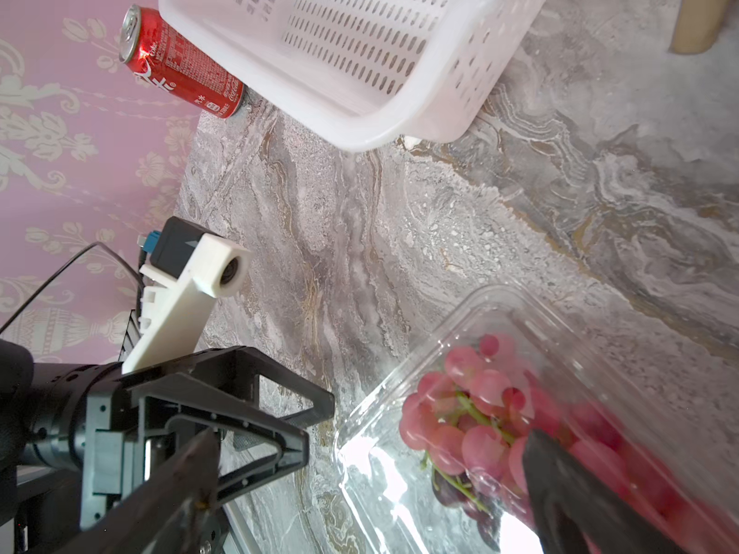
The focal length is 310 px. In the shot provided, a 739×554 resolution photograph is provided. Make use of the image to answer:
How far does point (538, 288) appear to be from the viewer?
183mm

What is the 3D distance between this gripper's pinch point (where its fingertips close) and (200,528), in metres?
0.051

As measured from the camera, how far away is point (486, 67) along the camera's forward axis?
0.164 metres

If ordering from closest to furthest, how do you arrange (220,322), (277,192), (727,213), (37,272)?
(727,213) < (277,192) < (220,322) < (37,272)

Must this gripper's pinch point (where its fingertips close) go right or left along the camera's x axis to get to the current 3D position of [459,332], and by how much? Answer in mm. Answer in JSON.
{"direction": "right", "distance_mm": 61}

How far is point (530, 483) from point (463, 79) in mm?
159

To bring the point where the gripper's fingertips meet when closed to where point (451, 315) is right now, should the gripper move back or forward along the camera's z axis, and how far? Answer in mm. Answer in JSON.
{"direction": "forward", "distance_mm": 117}

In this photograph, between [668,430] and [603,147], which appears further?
[603,147]

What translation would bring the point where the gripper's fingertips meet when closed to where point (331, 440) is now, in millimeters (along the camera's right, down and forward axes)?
(-32, 81, 171)

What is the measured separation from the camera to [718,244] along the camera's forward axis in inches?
5.59

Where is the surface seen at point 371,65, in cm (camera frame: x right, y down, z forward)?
(0.2, -16.6, 26.0)

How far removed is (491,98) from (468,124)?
0.079 ft

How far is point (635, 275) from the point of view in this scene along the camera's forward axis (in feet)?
0.519

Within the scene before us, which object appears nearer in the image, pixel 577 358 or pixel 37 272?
pixel 577 358

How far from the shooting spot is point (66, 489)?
301 millimetres

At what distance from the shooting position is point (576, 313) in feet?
0.564

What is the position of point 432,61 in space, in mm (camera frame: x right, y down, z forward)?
(23, -73, 112)

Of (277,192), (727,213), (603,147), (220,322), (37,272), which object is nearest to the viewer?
(727,213)

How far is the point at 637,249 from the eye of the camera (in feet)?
0.520

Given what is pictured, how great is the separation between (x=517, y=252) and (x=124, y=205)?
57.5cm

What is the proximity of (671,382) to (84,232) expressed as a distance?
67.0 centimetres

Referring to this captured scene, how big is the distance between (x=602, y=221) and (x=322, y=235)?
20.8 centimetres

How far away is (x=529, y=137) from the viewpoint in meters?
0.191

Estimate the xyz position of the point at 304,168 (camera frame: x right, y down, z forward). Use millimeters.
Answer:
(-65, -102, 311)

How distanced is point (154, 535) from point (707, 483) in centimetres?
21.2

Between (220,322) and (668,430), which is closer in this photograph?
(668,430)

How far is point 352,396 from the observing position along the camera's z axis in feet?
0.845
